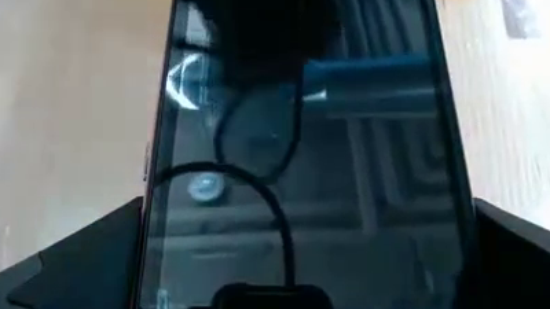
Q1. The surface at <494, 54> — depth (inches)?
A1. The depth of the surface at <494, 54> is 7.5 inches.

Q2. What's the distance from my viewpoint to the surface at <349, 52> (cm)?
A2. The surface at <349, 52> appears at a camera distance of 10.5 centimeters.

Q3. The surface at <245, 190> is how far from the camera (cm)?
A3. From the viewpoint of this photo, the surface at <245, 190> is 9.4 centimeters away.

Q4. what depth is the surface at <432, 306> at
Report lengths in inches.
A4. The z-distance from the camera to the surface at <432, 306> is 3.4 inches.

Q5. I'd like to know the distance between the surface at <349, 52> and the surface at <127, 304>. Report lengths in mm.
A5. Between the surface at <349, 52> and the surface at <127, 304>, the distance is 72 millimeters.

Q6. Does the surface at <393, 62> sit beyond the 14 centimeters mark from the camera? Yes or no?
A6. No.

